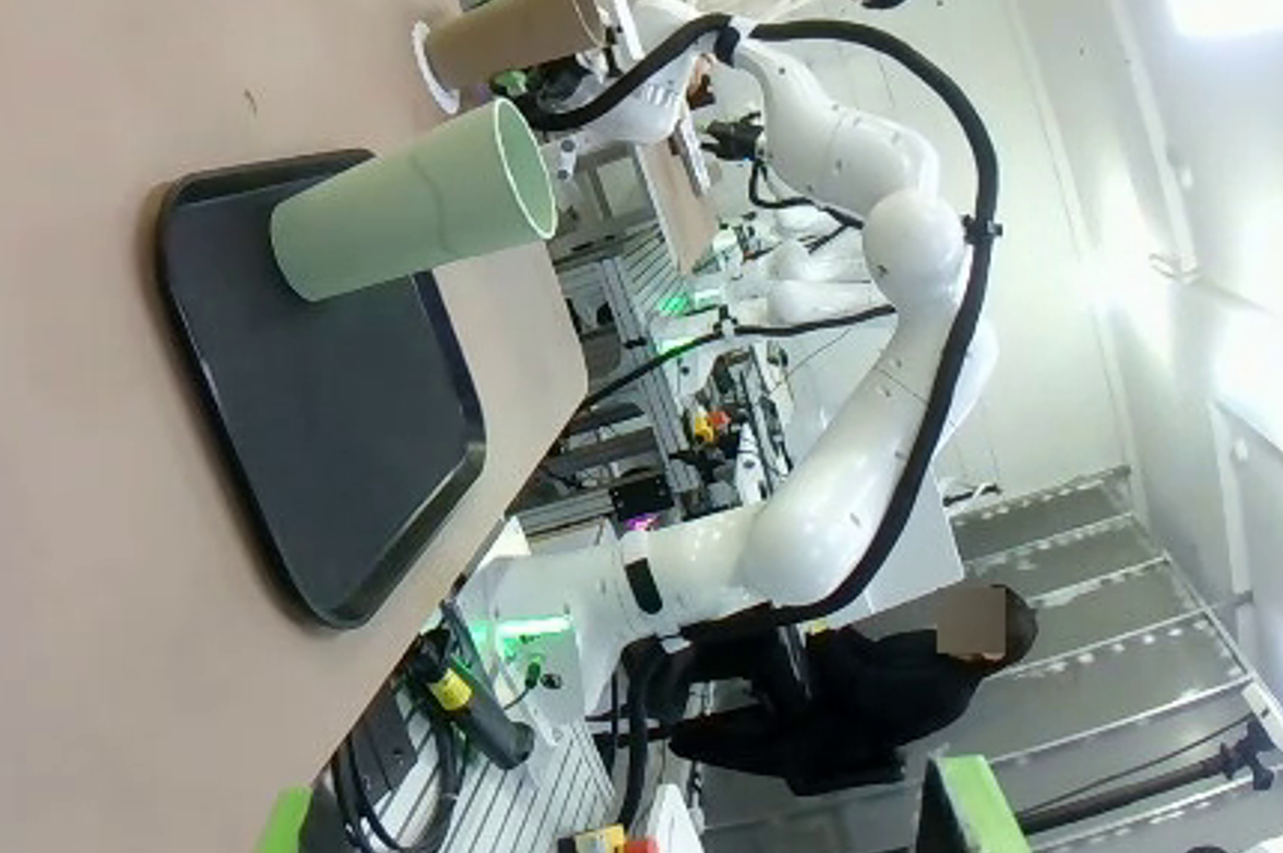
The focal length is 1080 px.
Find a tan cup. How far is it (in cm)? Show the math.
Location: (550, 19)
Edge pixels: (426, 57), (599, 0)
Size in pixels = sqrt((599 - 426)^2 + (57 - 0)^2) = 182 px
Physical size ≈ 17.4 cm
Distance = focal length * physical size / size in pixels = 1080 * 17.4 / 182 = 103.3 cm
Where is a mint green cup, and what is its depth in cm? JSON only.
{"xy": [437, 201], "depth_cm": 59.0}
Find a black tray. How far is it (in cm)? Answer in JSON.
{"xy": [338, 401], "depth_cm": 65.9}
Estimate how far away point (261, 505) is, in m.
0.53
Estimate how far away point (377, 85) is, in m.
0.87
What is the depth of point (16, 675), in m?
0.35
